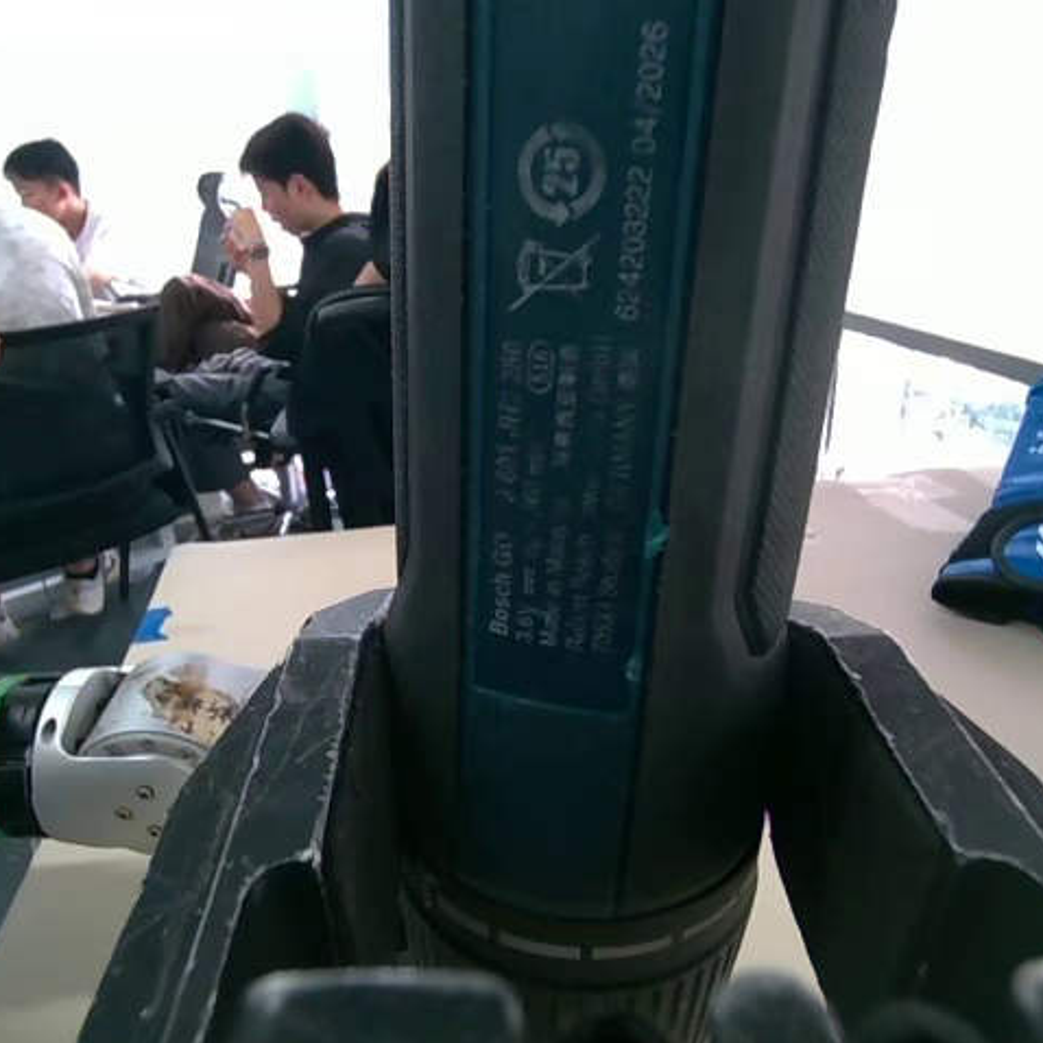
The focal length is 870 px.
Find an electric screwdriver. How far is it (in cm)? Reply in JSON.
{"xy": [627, 195], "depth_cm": 5.7}
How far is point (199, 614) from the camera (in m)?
0.556
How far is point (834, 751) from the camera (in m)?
0.070
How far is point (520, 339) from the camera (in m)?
0.061
